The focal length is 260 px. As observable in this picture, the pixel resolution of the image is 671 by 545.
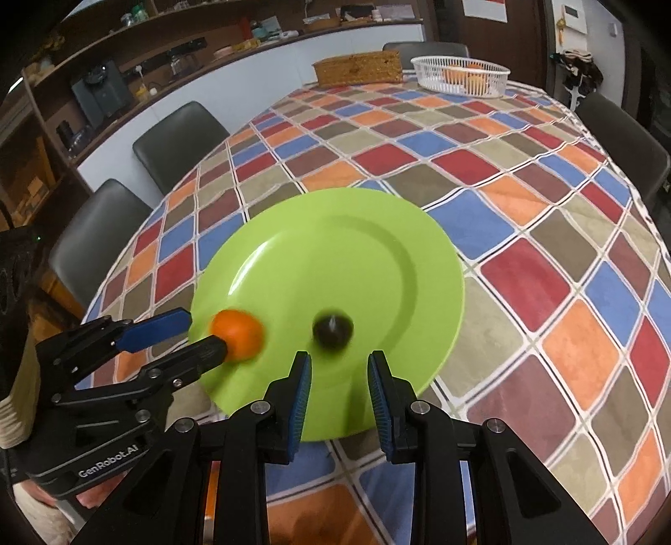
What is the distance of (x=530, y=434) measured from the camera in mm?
110

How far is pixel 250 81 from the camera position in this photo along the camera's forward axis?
102.0cm

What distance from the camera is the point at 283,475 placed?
13.3cm

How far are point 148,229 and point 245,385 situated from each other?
0.397 m

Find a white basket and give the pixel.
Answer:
[461,76]

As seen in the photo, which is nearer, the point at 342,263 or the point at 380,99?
the point at 342,263

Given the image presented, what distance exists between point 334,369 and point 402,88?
0.670 m

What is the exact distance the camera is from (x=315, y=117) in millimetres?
455

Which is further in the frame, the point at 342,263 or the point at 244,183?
the point at 244,183

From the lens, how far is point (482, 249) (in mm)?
193

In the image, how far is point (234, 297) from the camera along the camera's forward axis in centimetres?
21.3

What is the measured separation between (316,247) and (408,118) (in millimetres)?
330

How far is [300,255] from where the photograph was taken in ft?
0.738

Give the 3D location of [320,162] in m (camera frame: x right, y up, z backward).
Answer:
(-0.026, 0.174, -0.326)

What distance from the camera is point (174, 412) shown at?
171 millimetres

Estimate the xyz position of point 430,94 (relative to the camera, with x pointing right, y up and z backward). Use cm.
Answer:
(20.7, 44.4, -44.0)

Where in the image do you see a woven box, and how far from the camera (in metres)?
(356, 69), 0.539 metres

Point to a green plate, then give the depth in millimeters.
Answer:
(377, 235), 213 millimeters

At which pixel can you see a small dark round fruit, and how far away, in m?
[333, 329], 0.151 m

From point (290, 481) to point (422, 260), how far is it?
178 millimetres

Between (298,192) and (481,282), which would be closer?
(481,282)

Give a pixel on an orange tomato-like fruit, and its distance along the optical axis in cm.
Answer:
(239, 333), 16.0 cm
